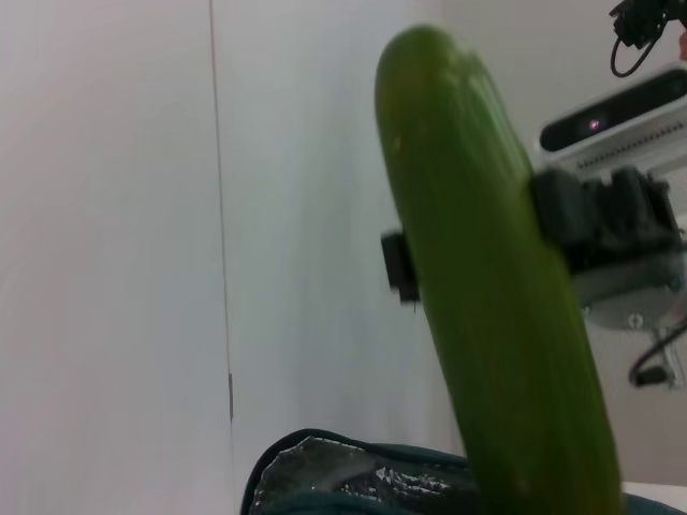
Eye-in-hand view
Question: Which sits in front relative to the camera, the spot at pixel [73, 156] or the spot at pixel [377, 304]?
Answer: It's the spot at pixel [73, 156].

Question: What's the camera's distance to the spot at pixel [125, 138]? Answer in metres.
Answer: Its depth is about 0.473 m.

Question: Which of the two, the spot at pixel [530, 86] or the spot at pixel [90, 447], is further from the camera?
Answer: The spot at pixel [530, 86] is the farther one.

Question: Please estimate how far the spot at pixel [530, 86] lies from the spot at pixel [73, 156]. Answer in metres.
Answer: It comes to 1.340 m.

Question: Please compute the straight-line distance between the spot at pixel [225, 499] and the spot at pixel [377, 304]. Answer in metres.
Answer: ~0.514 m

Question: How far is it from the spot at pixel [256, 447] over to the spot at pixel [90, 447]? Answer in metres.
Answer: Best guess: 0.254 m.

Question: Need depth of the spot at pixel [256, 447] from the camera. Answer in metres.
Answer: Estimated at 0.673 m.

